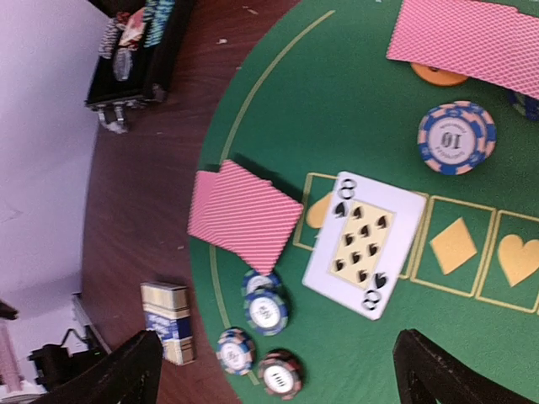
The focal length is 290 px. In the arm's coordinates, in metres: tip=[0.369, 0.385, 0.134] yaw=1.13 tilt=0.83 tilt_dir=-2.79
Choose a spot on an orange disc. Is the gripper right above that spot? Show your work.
Orange disc: at (439, 77)
Going straight down, the gripper lands at: (376, 295)
Gap right in the image: about 0.059 m
Gap up in the image: about 0.140 m
Image right, in the arm's axes = (cos(yaw), sin(yaw)) = (cos(1.13), sin(1.13)) = (0.427, 0.904)
Image up, in the arm's axes = (-sin(yaw), cos(yaw)) = (-0.904, 0.427)
Move = gap right * image right + gap up * image up = 0.059 * (0.427, 0.904) + 0.140 * (-0.904, 0.427) = (-0.101, 0.113) m
Target = tip + move = (0.369, 0.385) + (-0.101, 0.113) = (0.268, 0.498) m
Distance to move = sqrt((-0.101)^2 + 0.113^2) = 0.152 m
Lined up (within 0.02 m)? 0.152 >= 0.02, so no
